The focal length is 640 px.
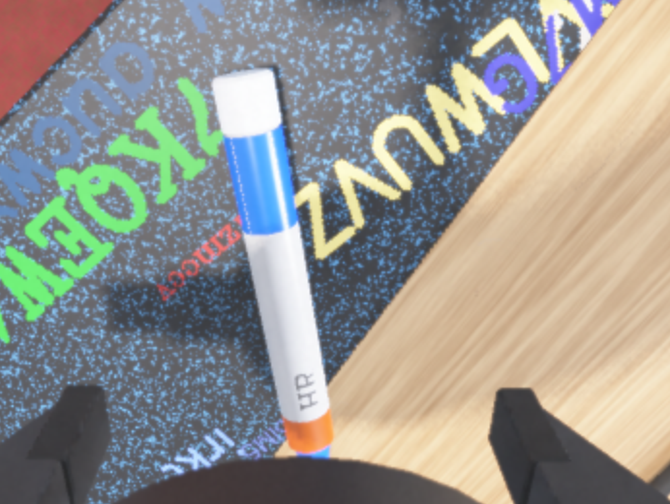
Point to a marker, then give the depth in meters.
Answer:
(275,252), 0.169 meters

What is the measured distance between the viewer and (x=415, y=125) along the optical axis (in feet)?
0.576

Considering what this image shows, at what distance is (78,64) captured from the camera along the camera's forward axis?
166 mm

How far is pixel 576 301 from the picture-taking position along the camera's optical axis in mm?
196

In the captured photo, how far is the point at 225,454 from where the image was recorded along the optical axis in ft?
0.699

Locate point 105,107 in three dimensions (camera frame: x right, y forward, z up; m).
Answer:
(-0.061, 0.170, 0.038)

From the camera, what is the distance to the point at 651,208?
186mm

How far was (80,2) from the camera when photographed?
2.414 feet

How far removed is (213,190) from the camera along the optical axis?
0.589 ft

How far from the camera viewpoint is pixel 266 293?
175mm
